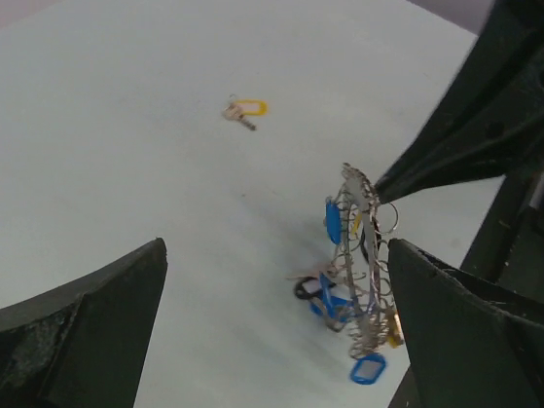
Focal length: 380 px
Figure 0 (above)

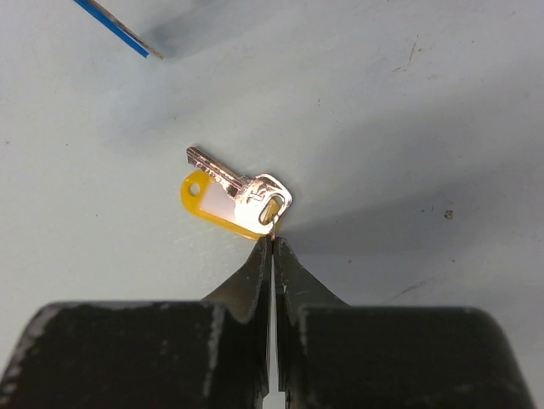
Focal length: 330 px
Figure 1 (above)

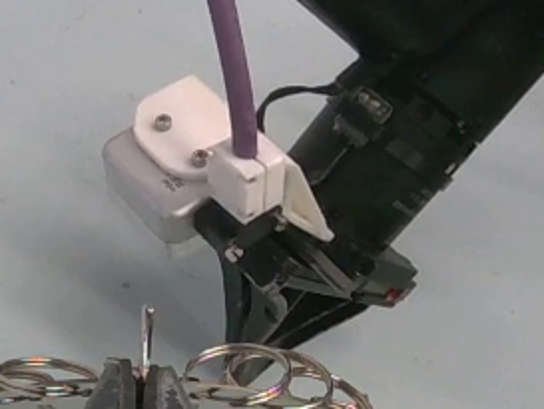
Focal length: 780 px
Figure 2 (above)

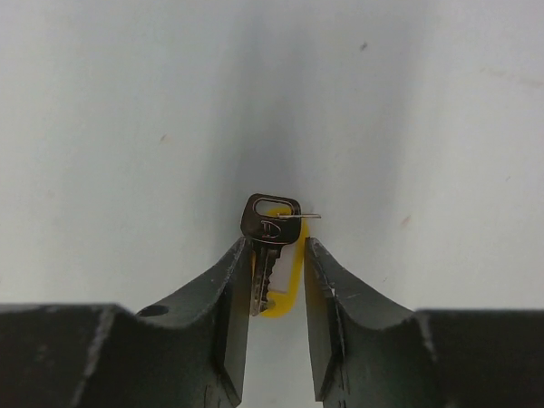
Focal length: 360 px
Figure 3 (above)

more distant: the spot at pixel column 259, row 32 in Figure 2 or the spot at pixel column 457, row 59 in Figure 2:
the spot at pixel column 259, row 32 in Figure 2
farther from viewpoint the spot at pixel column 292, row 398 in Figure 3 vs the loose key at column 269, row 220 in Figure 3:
the spot at pixel column 292, row 398 in Figure 3
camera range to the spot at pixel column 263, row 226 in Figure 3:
0.14m
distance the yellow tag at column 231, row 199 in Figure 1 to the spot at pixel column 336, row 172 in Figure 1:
0.05m
